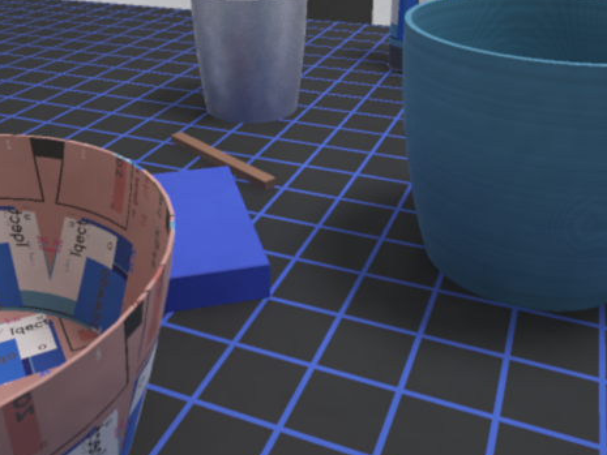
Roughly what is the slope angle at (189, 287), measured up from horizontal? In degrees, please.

90

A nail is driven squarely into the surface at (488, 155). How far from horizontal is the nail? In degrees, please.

6

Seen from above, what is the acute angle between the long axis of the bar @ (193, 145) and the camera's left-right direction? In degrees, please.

46

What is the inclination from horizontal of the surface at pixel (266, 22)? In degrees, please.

88

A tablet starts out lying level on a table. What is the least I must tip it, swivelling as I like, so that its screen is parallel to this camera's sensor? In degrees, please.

60

